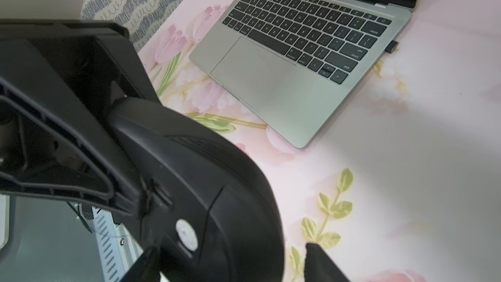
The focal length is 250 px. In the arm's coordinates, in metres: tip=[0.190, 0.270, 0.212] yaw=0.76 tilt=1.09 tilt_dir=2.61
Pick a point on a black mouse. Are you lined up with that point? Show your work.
Black mouse: pixel (216, 208)
Where the gripper would land if it went straight down: (231, 259)
Gap right in the picture ≈ 0.011 m (measured parallel to the ground, though from here the point appears left of the landing spot)
Gap up in the picture ≈ 0.010 m
Picture right, in the arm's axes = (cos(yaw), sin(yaw)) = (cos(0.76), sin(0.76)) = (0.725, 0.689)
Picture up, in the arm's axes = (-sin(yaw), cos(yaw)) = (-0.689, 0.725)
Move = gap right × picture right + gap up × picture up = 0.011 × (0.725, 0.689) + 0.010 × (-0.689, 0.725) = (0.001, 0.015) m
Target = tip + move = (0.190, 0.270) + (0.001, 0.015) = (0.191, 0.285) m
Distance to move = √(0.001² + 0.015²) = 0.015 m
Lined up (within 0.02 m)? 0.015 < 0.02, so yes
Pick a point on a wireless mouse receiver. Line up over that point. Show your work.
Wireless mouse receiver: pixel (391, 47)
Where the gripper would land if it went straight down: (231, 259)
Gap right in the picture ≈ 0.124 m
Gap up in the picture ≈ 0.220 m
Picture right, in the arm's axes = (cos(yaw), sin(yaw)) = (cos(0.76), sin(0.76)) = (0.725, 0.689)
Picture up, in the arm's axes = (-sin(yaw), cos(yaw)) = (-0.689, 0.725)
Move = gap right × picture right + gap up × picture up = 0.124 × (0.725, 0.689) + 0.220 × (-0.689, 0.725) = (-0.062, 0.245) m
Target = tip + move = (0.190, 0.270) + (-0.062, 0.245) = (0.128, 0.515) m
Distance to move = √((-0.062)² + 0.245²) = 0.253 m
Already lined up (within 0.02 m)? 0.253 ≥ 0.02, so no
